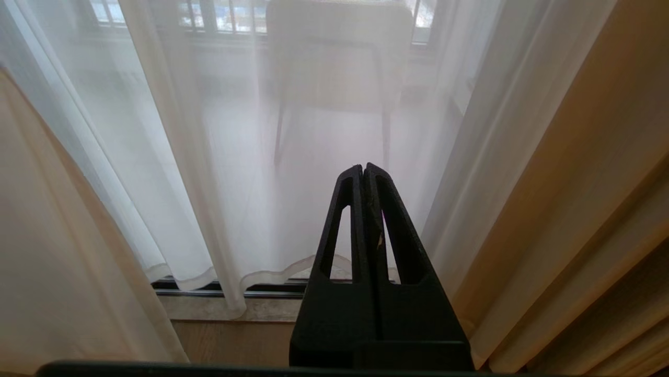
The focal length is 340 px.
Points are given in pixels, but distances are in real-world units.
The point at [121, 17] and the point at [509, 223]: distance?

about 791 mm

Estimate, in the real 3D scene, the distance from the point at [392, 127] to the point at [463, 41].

about 212 mm

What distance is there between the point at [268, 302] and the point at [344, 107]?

about 728 mm

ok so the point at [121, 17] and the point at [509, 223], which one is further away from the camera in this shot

the point at [509, 223]

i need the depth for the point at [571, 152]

about 573 mm

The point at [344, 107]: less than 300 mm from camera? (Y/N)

N

